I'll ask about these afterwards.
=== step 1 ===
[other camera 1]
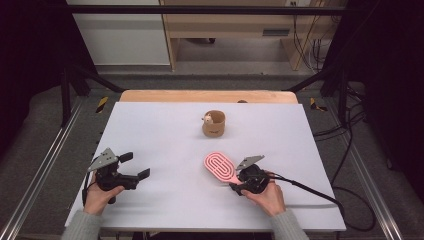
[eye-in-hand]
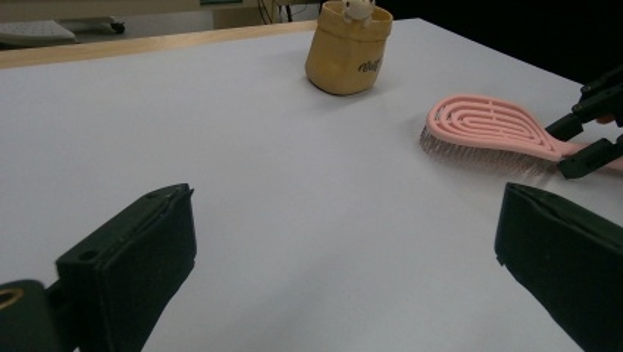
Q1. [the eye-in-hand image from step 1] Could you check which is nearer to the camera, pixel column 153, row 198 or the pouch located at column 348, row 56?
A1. pixel column 153, row 198

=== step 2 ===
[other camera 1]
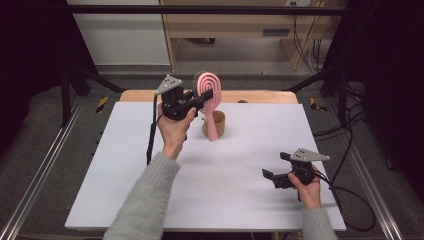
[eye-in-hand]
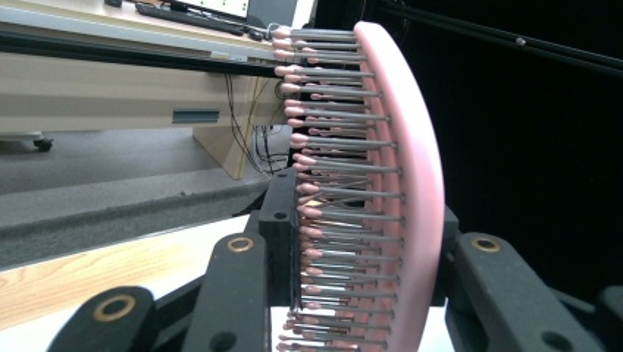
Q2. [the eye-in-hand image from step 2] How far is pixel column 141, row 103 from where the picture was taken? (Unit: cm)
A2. 128.6

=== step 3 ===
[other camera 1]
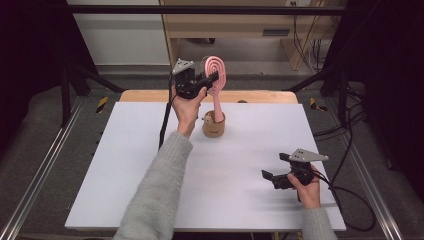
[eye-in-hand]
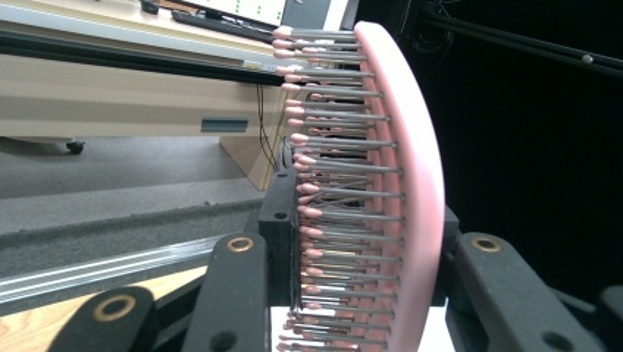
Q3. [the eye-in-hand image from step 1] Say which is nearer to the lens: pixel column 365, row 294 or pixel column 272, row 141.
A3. pixel column 365, row 294

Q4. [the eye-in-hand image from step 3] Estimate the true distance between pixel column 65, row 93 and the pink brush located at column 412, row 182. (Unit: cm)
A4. 130.9

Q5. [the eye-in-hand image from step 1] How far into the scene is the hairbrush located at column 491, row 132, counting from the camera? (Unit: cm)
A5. 27.5

